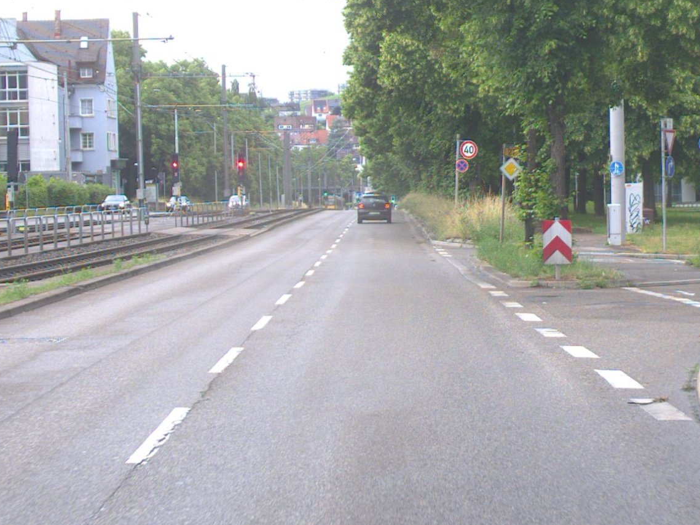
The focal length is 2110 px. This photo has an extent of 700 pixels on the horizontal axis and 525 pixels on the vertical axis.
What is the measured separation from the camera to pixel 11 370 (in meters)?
18.7

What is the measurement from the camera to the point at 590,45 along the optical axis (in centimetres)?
3758

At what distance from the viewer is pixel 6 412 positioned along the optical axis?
14956mm

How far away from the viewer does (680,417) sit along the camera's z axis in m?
14.8

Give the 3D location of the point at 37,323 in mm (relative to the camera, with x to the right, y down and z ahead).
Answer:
(-3766, 723, 25532)

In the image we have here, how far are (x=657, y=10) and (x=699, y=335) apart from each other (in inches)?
564

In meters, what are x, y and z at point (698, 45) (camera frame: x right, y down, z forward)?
(6.59, -4.07, 39.65)

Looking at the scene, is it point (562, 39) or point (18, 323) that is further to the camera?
point (562, 39)

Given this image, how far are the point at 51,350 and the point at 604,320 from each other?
8163mm

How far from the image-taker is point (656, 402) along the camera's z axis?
15.8 m

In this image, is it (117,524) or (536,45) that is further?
(536,45)

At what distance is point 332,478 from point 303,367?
6806 millimetres

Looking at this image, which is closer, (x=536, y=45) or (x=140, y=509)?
(x=140, y=509)

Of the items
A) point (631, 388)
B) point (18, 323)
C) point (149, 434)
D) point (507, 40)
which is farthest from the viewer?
point (507, 40)

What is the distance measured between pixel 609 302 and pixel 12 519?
20.8 meters

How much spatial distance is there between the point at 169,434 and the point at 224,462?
1357 millimetres

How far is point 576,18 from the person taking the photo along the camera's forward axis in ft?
124

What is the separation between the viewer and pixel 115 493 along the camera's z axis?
11.0 m

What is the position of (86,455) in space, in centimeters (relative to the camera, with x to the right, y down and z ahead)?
(-156, 114, 1256)

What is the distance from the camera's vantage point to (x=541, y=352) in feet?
68.1

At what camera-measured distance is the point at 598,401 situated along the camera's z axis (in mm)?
15801

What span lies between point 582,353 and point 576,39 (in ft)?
57.9

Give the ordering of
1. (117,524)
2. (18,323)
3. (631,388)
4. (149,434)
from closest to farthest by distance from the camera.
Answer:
(117,524) → (149,434) → (631,388) → (18,323)
